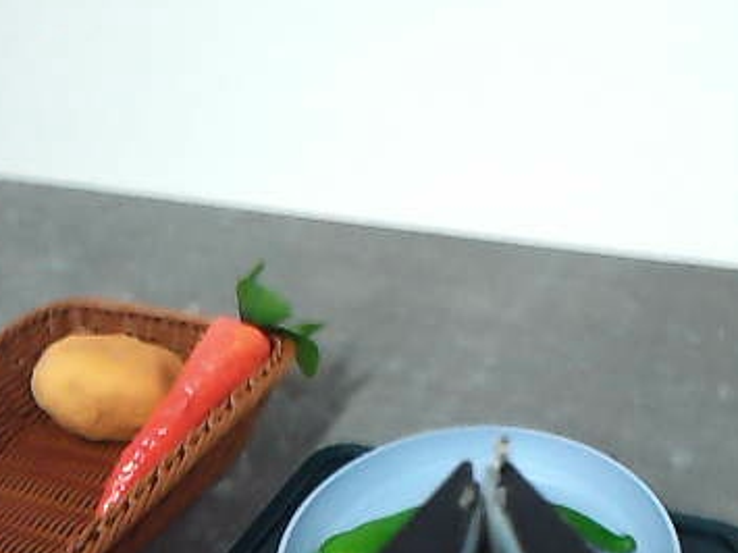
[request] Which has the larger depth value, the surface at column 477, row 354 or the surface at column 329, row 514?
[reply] surface at column 477, row 354
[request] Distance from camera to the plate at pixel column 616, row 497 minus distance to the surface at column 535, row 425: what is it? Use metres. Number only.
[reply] -0.109
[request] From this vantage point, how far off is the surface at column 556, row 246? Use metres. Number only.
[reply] 0.832
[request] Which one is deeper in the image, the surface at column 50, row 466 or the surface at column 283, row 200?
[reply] surface at column 283, row 200
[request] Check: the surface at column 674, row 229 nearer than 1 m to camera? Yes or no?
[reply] yes
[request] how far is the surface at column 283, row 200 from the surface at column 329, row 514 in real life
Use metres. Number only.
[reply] 0.490
